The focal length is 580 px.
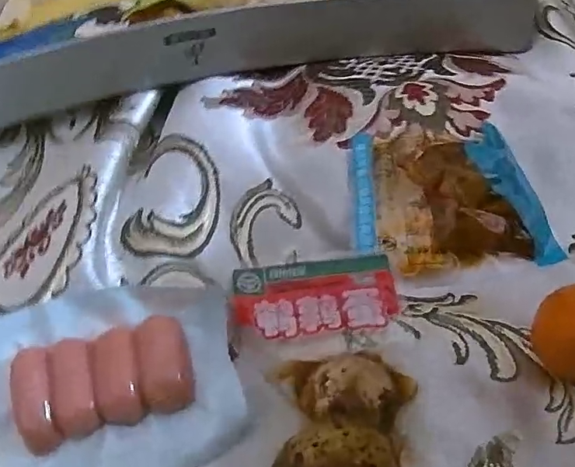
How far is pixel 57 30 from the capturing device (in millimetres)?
386

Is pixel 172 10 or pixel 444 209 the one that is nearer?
pixel 444 209

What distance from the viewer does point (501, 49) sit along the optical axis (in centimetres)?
29.2

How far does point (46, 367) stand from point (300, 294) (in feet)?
0.314

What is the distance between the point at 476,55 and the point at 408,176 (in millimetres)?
100

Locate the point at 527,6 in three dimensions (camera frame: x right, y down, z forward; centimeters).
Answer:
(12.4, -13.0, 28.0)

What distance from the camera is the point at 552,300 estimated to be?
0.178 meters

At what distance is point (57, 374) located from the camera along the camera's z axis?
6.92 inches

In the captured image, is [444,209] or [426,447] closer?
[426,447]

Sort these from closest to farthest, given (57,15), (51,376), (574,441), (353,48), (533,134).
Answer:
(574,441) < (51,376) < (533,134) < (353,48) < (57,15)

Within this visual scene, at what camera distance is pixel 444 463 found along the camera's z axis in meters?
0.155

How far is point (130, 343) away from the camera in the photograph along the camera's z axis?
0.596 ft

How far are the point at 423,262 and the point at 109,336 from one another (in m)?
0.121

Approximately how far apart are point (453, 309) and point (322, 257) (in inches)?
2.13

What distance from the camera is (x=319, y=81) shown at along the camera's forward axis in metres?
0.276

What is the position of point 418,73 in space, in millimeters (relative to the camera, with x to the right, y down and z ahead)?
(61, -80, 272)

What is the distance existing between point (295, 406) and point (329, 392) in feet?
0.067

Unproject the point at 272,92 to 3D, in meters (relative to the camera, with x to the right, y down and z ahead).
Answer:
(-0.008, -0.069, 0.275)

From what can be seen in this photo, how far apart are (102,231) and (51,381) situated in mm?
62

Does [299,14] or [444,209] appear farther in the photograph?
[299,14]

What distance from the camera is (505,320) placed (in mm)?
202

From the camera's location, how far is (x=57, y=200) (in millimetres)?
235

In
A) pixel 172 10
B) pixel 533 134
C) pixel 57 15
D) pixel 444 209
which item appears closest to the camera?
pixel 444 209
